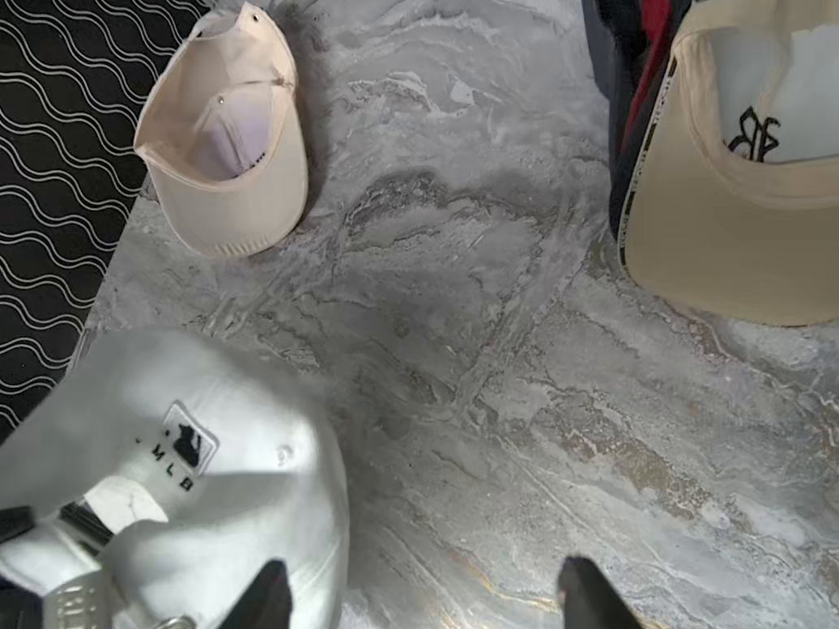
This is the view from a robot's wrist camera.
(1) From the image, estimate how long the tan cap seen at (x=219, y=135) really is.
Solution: 27.6 centimeters
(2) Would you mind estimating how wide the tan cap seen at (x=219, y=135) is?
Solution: 18.7 centimeters
